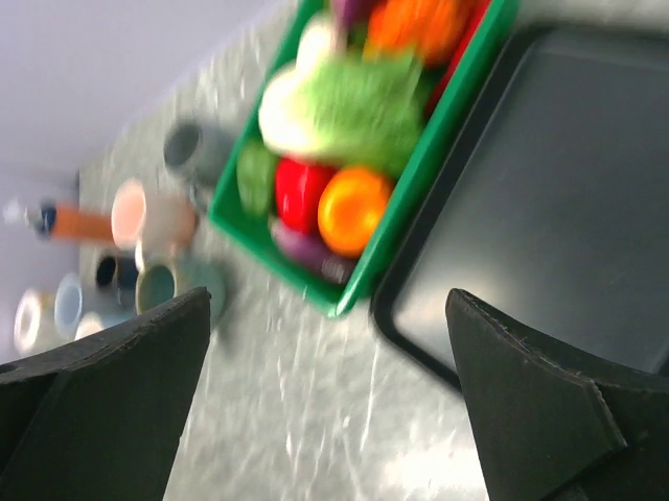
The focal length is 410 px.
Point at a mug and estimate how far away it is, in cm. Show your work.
Location: (159, 219)
Endpoints: (111, 212), (196, 220)
Span in pixels = sqrt((196 - 111)^2 + (220 - 212)^2) = 85 px
Actual span ≈ 12.1 cm
Depth = focal length * actual span / span in pixels = 410 * 12.1 / 85 = 58.4 cm
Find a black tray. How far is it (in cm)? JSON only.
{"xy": [541, 219], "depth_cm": 36.1}
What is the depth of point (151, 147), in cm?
74.0
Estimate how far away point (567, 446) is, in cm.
6.9
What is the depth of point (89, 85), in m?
0.68
